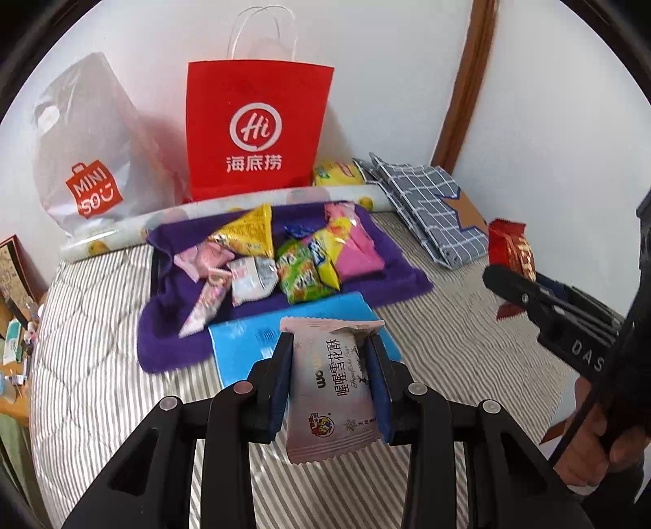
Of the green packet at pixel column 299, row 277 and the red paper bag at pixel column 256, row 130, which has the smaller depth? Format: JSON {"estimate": "green packet"}
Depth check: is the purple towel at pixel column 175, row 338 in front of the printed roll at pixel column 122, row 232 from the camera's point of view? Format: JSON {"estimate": true}
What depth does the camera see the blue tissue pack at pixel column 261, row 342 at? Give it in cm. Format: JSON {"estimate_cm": 19.3}
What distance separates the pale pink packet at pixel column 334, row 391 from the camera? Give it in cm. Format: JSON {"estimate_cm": 9.6}
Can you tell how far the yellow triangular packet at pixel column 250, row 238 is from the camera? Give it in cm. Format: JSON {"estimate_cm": 29.1}
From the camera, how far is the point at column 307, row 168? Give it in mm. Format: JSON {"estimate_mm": 426}
